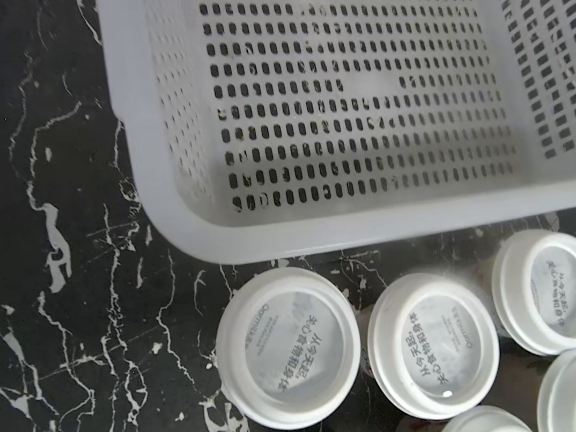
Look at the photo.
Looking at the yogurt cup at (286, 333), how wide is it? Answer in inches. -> 2.7
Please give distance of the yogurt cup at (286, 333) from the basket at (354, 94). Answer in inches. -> 7.5
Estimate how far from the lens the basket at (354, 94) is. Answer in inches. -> 11.0
